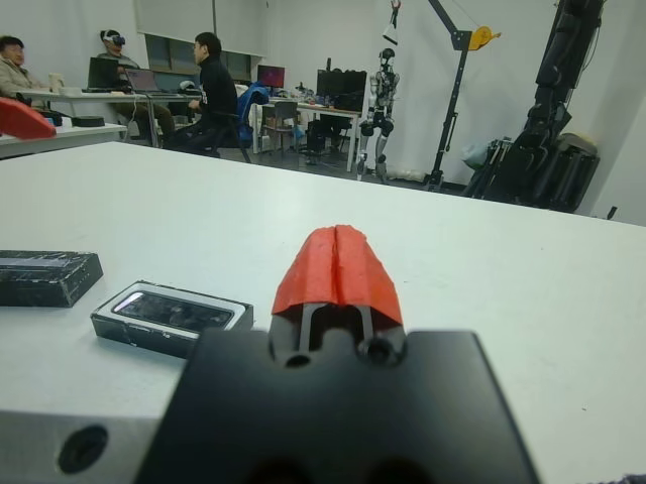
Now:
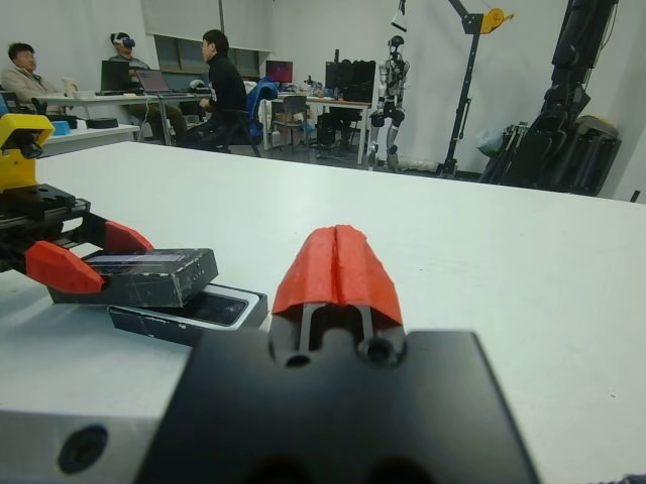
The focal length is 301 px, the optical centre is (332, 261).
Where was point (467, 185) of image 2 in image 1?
[453, 198]
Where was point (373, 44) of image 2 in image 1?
[365, 55]
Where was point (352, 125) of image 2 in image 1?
[342, 133]
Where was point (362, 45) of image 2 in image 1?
[354, 54]
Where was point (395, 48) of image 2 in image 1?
[386, 60]
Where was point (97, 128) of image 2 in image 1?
[82, 126]
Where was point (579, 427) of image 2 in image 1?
[554, 439]
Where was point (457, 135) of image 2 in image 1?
[444, 147]
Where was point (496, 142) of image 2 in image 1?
[480, 156]
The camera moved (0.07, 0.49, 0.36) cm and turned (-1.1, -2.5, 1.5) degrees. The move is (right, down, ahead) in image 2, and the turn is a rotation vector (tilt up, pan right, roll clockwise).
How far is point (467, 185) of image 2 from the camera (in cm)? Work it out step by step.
Same point in image 1: (453, 198)
Lens distortion: small
Corrected for the turn = (453, 198) rotated by (1.1, 2.5, -1.5) degrees = (467, 187)
Parallax in y = 187 − 185 = 2 px, too small to triangulate
Estimated depth ≈ 61.0 cm
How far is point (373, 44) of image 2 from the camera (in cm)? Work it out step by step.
Same point in image 1: (365, 55)
Lens distortion: small
Corrected for the turn = (365, 55) rotated by (1.1, 2.5, -1.5) degrees = (373, 44)
Parallax in x = 373 − 373 = 0 px, too small to triangulate
Estimated depth ≈ 345.1 cm
